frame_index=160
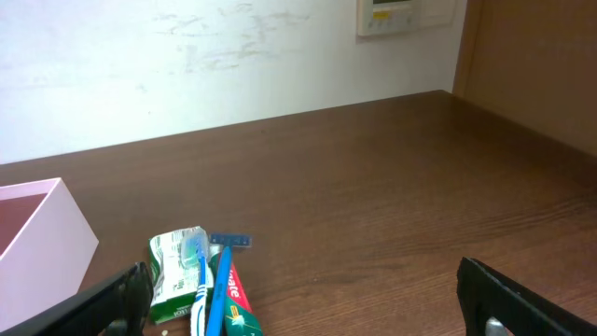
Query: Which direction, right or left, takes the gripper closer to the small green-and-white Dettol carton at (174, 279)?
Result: Left
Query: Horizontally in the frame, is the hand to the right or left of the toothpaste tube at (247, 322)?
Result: Right
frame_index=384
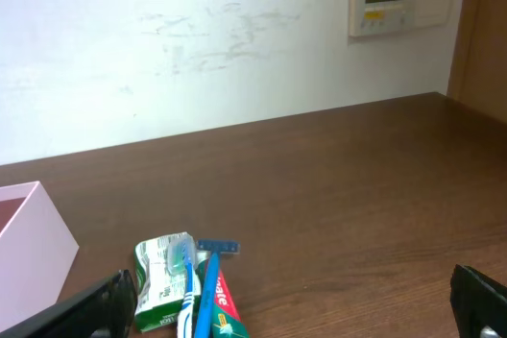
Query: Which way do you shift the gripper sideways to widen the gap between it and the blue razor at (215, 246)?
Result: Right
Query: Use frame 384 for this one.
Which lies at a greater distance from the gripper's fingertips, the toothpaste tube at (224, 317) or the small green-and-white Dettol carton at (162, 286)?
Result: The small green-and-white Dettol carton
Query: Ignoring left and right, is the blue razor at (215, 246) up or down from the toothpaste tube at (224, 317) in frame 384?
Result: Up
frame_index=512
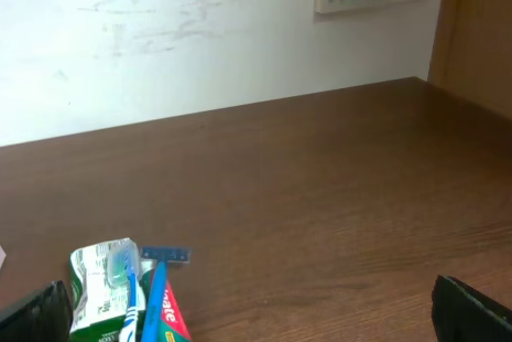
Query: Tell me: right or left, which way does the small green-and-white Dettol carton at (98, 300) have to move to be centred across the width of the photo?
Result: Right
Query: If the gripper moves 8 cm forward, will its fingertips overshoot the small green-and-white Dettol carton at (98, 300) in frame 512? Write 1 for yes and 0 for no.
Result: 0
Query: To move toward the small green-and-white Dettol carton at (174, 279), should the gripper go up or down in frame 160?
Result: Down
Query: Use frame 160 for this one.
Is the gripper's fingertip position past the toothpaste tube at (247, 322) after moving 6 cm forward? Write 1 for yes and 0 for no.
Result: 0
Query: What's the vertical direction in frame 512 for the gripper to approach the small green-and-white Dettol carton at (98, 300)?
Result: Down
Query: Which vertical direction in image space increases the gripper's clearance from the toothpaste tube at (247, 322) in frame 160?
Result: Up
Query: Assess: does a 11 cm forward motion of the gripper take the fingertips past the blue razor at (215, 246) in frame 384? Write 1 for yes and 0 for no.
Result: 0
